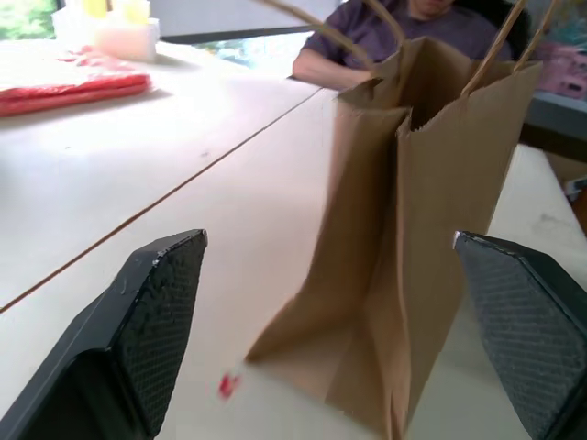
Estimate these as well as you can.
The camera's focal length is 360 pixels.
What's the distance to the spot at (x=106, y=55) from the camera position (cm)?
57.3 cm
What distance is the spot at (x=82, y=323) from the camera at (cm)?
6.2 cm
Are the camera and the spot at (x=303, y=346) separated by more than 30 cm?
No
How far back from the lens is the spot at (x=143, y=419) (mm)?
65 mm
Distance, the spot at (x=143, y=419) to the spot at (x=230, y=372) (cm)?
13.2 cm
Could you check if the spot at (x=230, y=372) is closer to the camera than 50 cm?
Yes
